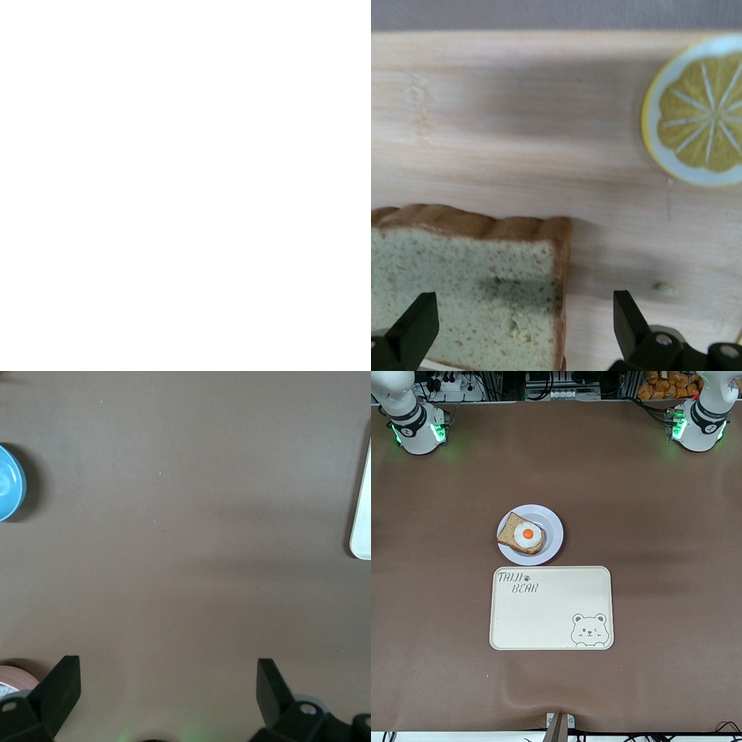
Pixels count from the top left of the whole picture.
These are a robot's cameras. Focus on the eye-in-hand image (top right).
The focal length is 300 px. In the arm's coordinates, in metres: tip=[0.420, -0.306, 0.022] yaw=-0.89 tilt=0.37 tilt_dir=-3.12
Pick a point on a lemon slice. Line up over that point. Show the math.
Lemon slice: at (719, 109)
Going straight down, the gripper lands at: (526, 295)
Error right in the image ~ 0.079 m
Error up in the image ~ 0.101 m
Image right, in the arm's axes = (cos(yaw), sin(yaw)) = (cos(-0.89), sin(-0.89)) = (0.629, -0.777)
Image up, in the arm's axes = (-sin(yaw), cos(yaw)) = (0.777, 0.629)
Move = error right * image right + error up * image up = 0.079 * (0.629, -0.777) + 0.101 * (0.777, 0.629) = (0.128, 0.002) m
Goal = tip + move = (0.420, -0.306) + (0.128, 0.002) = (0.548, -0.304) m
Length of the move = sqrt(0.128**2 + 0.002**2) = 0.128 m
Lined up before the move (within 0.02 m)? 0.128 >= 0.02, so no
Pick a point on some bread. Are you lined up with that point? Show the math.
Bread: at (451, 298)
Going straight down, the gripper lands at: (526, 295)
Error right in the image ~ -0.045 m
Error up in the image ~ -0.009 m
Image right, in the arm's axes = (cos(yaw), sin(yaw)) = (cos(-0.89), sin(-0.89)) = (0.629, -0.777)
Image up, in the arm's axes = (-sin(yaw), cos(yaw)) = (0.777, 0.629)
Move = error right * image right + error up * image up = -0.045 * (0.629, -0.777) + (-0.009) * (0.777, 0.629) = (-0.035, 0.029) m
Goal = tip + move = (0.420, -0.306) + (-0.035, 0.029) = (0.385, -0.277) m
Length of the move = sqrt((-0.035)**2 + 0.029**2) = 0.045 m
Lined up (within 0.02 m)? 0.045 >= 0.02, so no
